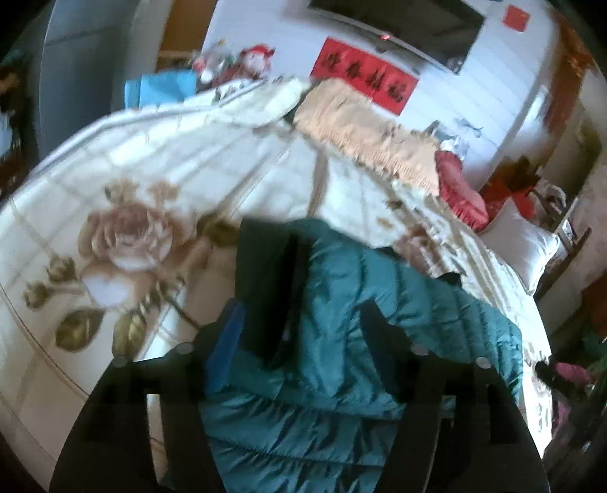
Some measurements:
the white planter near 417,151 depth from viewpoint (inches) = No white planter in view.
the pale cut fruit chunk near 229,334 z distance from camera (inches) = Not in the image.
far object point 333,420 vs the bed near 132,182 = bed near 132,182
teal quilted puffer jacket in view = Y.
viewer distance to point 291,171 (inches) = 17.6
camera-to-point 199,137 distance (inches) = 17.2
